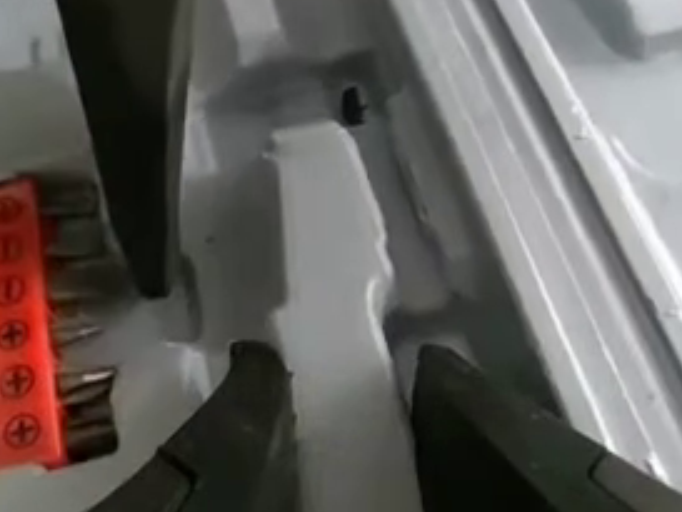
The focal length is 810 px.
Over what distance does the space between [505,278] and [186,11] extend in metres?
0.055

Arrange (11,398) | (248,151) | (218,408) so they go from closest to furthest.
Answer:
(218,408) → (11,398) → (248,151)

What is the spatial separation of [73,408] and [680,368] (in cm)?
8.0

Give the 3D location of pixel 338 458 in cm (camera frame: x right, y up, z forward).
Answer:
(0.0, -2.5, 9.9)

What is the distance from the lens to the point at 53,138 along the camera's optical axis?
138 mm

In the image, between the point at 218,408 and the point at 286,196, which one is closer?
the point at 218,408

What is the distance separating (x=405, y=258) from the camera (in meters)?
0.122

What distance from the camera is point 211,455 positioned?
7.2cm

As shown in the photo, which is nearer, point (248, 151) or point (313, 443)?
point (313, 443)

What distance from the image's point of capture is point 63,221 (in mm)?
129

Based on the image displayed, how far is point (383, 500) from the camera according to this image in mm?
97

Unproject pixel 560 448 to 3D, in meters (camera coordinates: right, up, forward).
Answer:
(0.020, -0.018, 0.077)

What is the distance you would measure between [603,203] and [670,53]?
5.8 centimetres

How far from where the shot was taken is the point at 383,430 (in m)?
0.101

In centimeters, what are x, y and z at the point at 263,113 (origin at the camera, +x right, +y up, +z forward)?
(-1.4, 2.5, 14.0)

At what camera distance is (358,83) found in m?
0.141

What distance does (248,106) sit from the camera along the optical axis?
141 mm

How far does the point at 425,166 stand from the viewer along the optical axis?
124 mm

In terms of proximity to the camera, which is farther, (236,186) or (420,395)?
(236,186)

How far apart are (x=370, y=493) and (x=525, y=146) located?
0.174 feet

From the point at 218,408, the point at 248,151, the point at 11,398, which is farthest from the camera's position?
the point at 248,151

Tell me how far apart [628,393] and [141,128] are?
73 mm

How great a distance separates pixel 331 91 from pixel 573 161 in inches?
1.81
